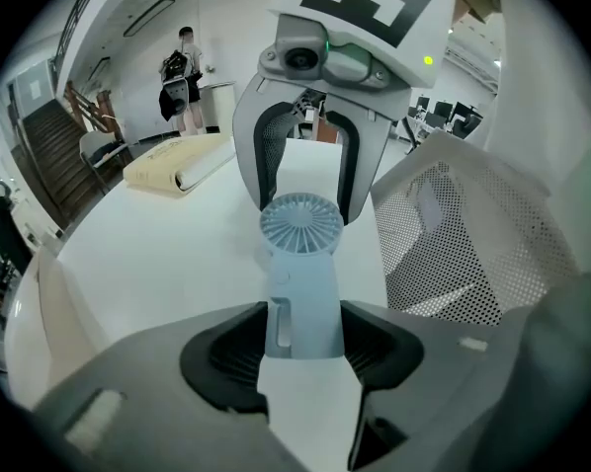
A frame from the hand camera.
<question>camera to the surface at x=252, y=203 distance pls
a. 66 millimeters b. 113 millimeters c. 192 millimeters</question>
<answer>c</answer>
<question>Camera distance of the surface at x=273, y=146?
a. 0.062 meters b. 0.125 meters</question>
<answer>b</answer>
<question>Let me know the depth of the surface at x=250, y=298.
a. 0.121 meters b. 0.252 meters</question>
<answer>a</answer>
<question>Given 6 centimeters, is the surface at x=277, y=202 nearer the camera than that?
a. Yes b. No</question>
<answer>b</answer>
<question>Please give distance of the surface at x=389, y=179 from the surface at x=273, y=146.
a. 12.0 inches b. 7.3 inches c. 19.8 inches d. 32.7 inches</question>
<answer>b</answer>
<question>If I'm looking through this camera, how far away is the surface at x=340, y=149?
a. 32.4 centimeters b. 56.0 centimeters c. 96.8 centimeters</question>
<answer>a</answer>
